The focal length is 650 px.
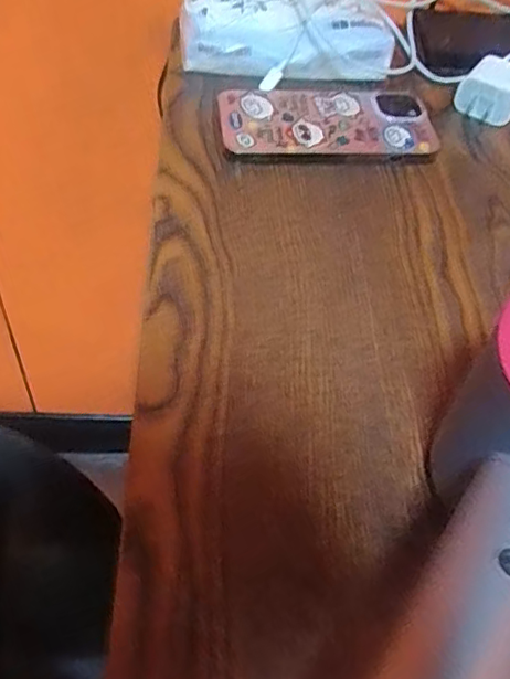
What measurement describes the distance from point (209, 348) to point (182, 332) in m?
0.017

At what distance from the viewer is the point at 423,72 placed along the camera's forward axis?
47.8cm

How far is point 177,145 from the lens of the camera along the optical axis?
16.47 inches

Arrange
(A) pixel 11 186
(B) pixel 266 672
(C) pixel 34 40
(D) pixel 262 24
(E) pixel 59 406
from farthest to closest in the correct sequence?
(E) pixel 59 406, (A) pixel 11 186, (C) pixel 34 40, (D) pixel 262 24, (B) pixel 266 672

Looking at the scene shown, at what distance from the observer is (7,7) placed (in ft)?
1.667

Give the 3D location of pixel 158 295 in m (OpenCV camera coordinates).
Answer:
(-0.051, -0.023, 0.345)

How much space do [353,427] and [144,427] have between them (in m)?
0.098

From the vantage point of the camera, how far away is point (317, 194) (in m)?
0.406

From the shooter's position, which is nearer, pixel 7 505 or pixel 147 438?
pixel 147 438

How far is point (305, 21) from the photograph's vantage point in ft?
1.487

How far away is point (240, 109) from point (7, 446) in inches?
11.41

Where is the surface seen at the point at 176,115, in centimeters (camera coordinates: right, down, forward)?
(-5.3, -15.1, 43.7)

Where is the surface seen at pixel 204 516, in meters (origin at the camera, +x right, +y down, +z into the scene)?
(-0.022, 0.076, 0.277)

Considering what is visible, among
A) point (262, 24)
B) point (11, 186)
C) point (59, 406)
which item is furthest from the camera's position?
point (59, 406)

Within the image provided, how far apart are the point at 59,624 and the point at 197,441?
0.260 metres

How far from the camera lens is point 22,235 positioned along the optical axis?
723 millimetres

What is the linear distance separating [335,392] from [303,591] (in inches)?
3.82

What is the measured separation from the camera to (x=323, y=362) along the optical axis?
0.329 m

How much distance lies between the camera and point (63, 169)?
2.201ft

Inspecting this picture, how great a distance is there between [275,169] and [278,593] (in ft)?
0.851

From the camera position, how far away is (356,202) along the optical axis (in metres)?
0.406

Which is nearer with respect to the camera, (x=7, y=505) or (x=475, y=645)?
(x=475, y=645)

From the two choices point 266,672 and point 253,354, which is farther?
point 253,354
